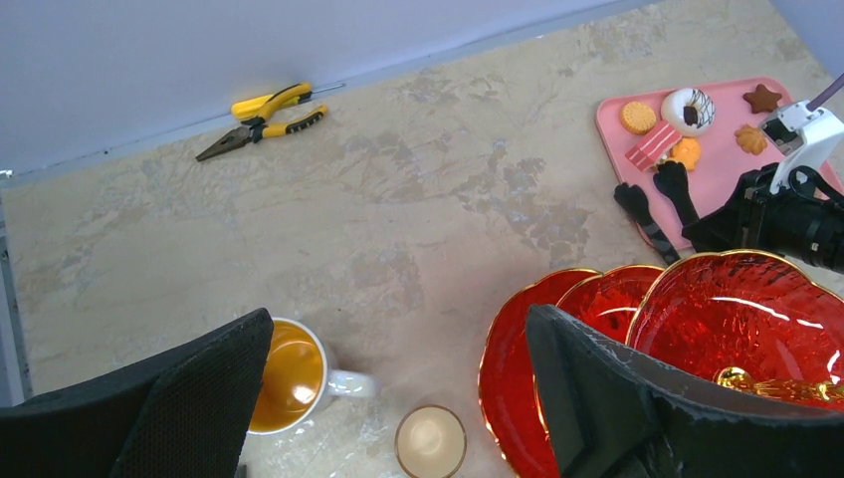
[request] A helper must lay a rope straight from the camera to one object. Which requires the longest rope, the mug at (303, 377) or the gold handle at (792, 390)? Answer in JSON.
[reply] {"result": "the mug"}
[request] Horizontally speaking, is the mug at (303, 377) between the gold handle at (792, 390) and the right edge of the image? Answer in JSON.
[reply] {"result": "no"}
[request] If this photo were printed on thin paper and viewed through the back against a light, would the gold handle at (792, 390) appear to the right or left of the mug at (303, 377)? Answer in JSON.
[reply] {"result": "left"}
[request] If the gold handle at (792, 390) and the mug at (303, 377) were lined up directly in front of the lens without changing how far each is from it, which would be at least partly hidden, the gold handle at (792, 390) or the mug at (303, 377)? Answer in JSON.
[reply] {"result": "the mug"}
